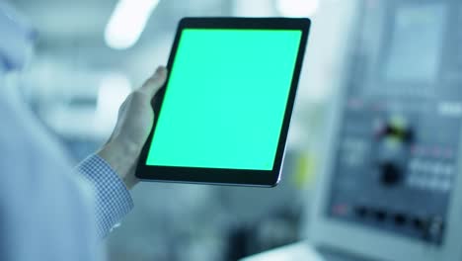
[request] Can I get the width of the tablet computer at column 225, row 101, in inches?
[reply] Just about 6.9 inches.
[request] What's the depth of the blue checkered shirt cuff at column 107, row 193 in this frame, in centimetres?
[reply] It's roughly 109.1 centimetres from the lens.
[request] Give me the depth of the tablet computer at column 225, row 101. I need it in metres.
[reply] Somewhere near 1.136 metres.
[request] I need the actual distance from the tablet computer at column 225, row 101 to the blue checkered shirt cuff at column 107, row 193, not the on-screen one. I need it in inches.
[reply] I get 7.5 inches.
